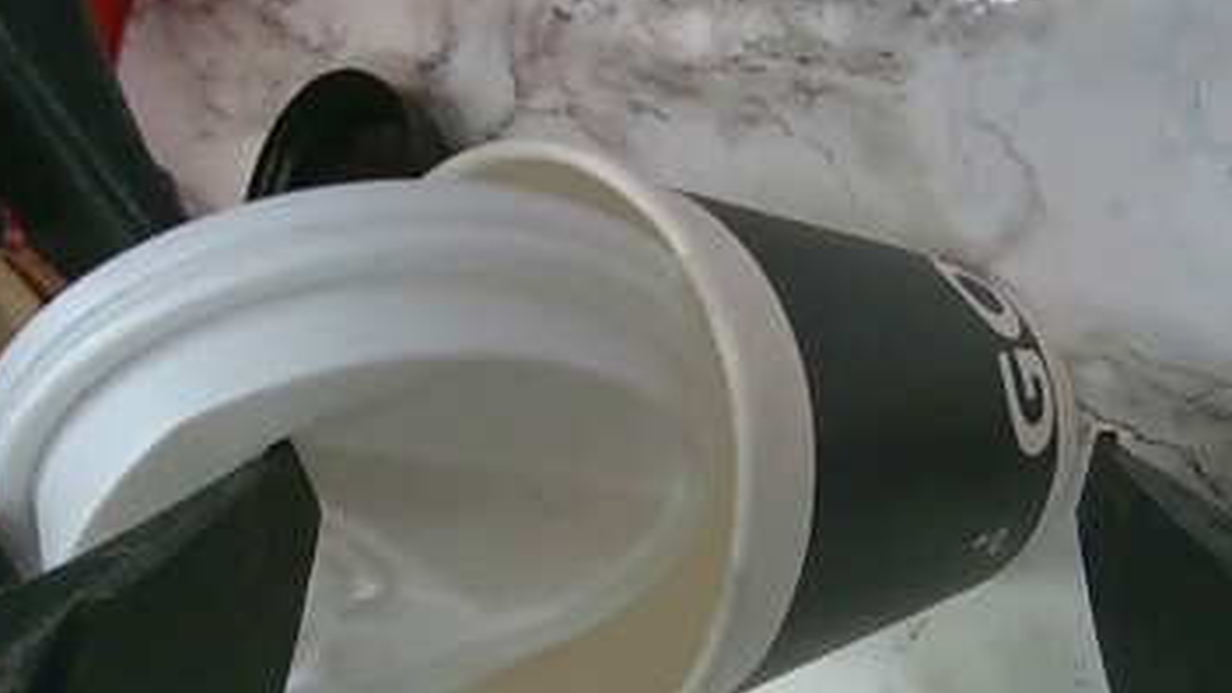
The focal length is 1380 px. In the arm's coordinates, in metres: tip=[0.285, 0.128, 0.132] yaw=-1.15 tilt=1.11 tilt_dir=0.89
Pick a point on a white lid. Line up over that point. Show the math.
White lid: at (484, 358)
Going straight down, the gripper lands at: (764, 486)
Offset right in the image ≈ -0.011 m
Offset up in the image ≈ 0.015 m
Image right, in the arm's axes = (cos(yaw), sin(yaw)) = (cos(-1.15), sin(-1.15)) = (0.408, -0.913)
Image up, in the arm's axes = (-sin(yaw), cos(yaw)) = (0.913, 0.408)
Move = offset right × image right + offset up × image up = -0.011 × (0.408, -0.913) + 0.015 × (0.913, 0.408) = (0.009, 0.016) m
New position = tip + move = (0.285, 0.128) + (0.009, 0.016) = (0.294, 0.144) m
Distance to move = √(0.009² + 0.016²) = 0.018 m
Lined up to begin with (within 0.02 m)? 0.018 < 0.02, so yes
